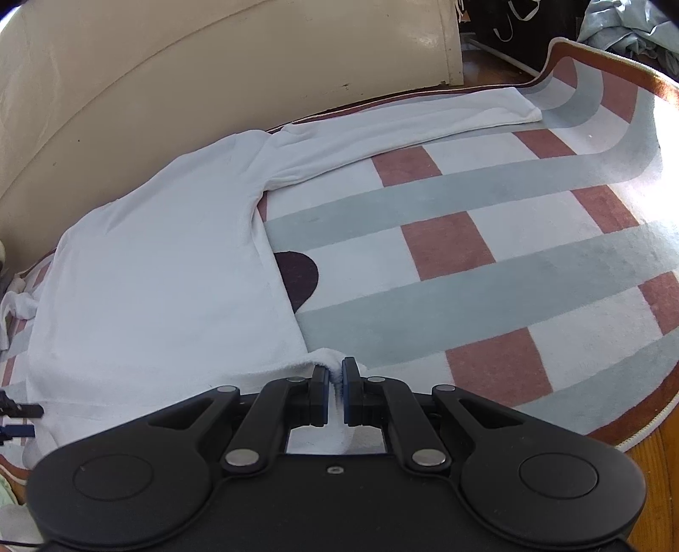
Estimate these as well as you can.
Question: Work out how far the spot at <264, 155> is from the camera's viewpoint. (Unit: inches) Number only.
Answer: 15.8

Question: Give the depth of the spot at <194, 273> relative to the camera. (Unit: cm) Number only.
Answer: 31.2

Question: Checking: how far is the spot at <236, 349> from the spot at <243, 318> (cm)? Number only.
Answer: 2.9

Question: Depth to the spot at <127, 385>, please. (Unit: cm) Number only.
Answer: 24.8

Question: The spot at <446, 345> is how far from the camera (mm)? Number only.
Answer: 209

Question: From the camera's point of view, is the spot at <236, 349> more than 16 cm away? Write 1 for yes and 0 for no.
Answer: 1

